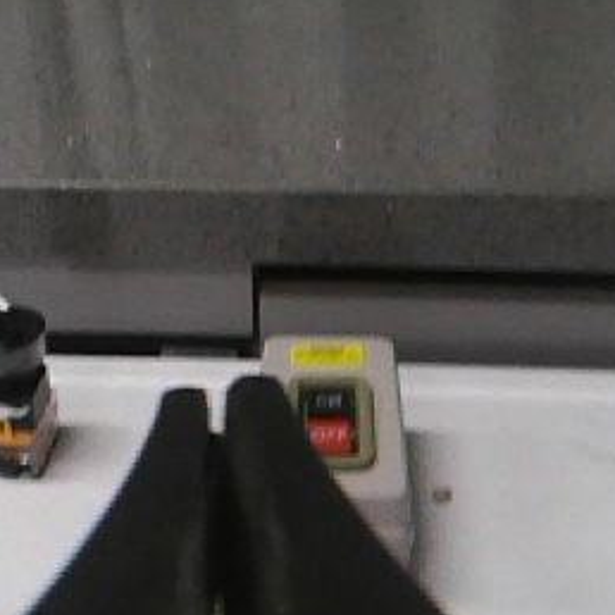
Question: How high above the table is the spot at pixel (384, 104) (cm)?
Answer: 9.6

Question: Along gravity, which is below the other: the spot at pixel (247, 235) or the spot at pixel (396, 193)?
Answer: spot at pixel (247, 235)

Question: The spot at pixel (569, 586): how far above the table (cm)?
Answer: 0.0

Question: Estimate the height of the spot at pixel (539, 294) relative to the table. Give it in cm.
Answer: 3.4

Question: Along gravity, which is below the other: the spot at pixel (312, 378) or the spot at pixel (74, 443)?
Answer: spot at pixel (74, 443)

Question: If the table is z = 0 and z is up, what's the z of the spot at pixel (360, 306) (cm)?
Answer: 2.5

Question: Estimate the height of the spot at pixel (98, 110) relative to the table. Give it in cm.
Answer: 9.6

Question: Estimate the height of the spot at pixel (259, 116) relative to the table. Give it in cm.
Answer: 9.7

